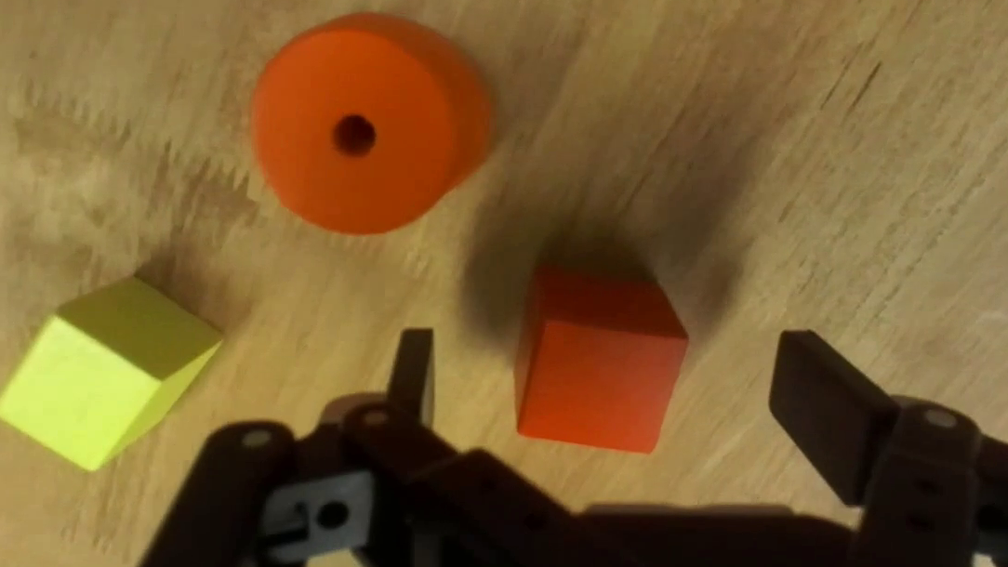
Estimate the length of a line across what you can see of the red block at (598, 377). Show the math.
Real size ≈ 4.2 cm
Edges: (588, 446), (614, 275)
Apparent size = √((614 − 588)² + (446 − 275)²) = 173 px
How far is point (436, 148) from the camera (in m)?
0.118
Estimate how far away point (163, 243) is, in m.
0.171
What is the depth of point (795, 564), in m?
0.086
